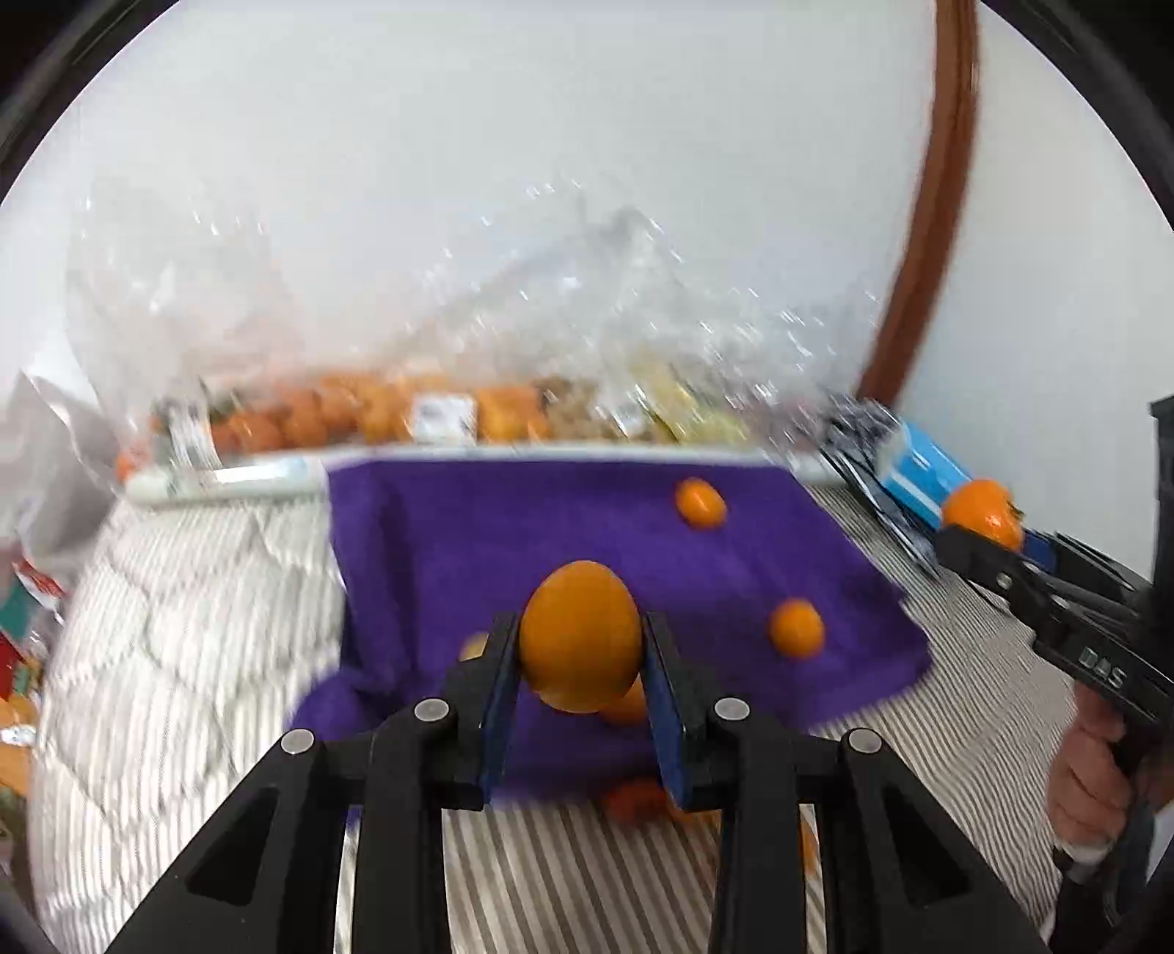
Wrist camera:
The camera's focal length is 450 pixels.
> Can you estimate how far the smooth orange fruit at (580, 635) is from the purple towel at (514, 544)?
(a) 0.188 m (b) 0.364 m (c) 0.050 m (d) 0.097 m
(a)
> Looking at the picture, what's the actual width of the smooth orange fruit at (580, 635)?
(a) 0.006 m (b) 0.003 m (c) 0.014 m (d) 0.030 m
(d)
> Say which is nearer to the lens: the smooth orange fruit at (580, 635) or the purple towel at (514, 544).
(a) the purple towel (b) the smooth orange fruit
(b)
